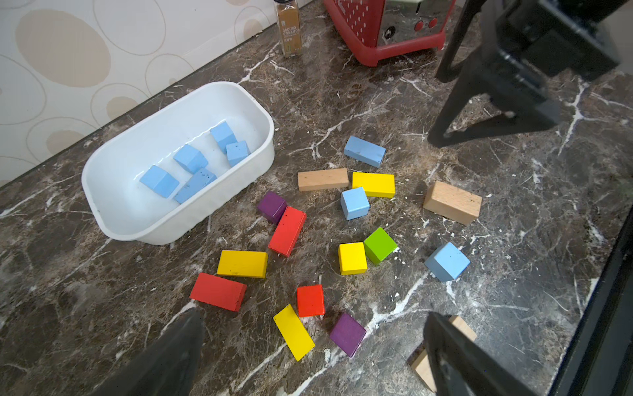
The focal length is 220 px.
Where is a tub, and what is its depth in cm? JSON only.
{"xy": [191, 215], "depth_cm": 28.9}
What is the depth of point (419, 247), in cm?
29.6
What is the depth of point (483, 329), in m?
0.254
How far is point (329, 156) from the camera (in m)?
0.366
